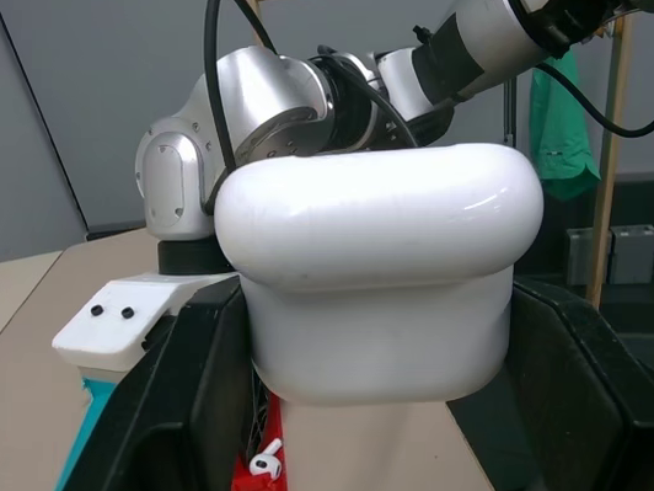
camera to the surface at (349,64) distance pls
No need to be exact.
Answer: 30 centimeters
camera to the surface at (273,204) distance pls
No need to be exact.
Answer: 7 centimeters
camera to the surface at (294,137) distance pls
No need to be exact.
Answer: 27 centimeters
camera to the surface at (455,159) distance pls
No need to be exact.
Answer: 8 centimeters
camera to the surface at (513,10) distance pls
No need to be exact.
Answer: 28 centimeters
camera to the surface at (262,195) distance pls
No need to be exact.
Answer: 7 centimeters
